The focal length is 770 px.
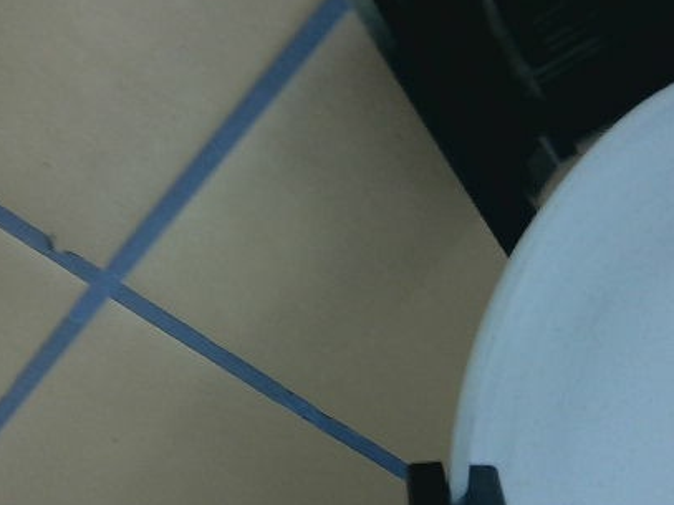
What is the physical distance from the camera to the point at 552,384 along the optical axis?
0.195m

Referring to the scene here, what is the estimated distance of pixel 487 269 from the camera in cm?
35.7

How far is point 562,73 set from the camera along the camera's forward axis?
0.278 m

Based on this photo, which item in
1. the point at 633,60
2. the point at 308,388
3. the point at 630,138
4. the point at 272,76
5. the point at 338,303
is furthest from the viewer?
the point at 308,388

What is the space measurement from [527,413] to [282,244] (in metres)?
0.178

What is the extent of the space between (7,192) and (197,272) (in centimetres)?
8.5

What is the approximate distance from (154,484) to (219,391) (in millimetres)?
71

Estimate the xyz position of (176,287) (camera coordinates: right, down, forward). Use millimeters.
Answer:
(-73, 16, 358)

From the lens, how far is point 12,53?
1.001ft

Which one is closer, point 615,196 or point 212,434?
point 615,196

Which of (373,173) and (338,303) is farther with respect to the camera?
(338,303)

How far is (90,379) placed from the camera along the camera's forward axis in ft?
1.252

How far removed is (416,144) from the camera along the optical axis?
32.5 cm

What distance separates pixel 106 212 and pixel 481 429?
21.5 centimetres

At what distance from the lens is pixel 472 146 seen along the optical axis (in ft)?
0.952

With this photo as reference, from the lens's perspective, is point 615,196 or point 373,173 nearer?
point 615,196

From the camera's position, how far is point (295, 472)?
416 millimetres

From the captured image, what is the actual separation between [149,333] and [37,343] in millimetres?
52

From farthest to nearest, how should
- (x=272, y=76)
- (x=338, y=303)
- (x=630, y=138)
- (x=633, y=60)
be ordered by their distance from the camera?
(x=338, y=303) > (x=272, y=76) > (x=633, y=60) > (x=630, y=138)

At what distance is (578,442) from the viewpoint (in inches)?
7.84

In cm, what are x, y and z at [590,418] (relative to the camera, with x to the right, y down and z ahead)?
(6.7, 4.4, 20.0)

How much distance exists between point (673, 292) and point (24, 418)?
0.317 m

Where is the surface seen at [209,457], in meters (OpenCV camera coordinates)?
(-0.066, 0.107, 0.408)
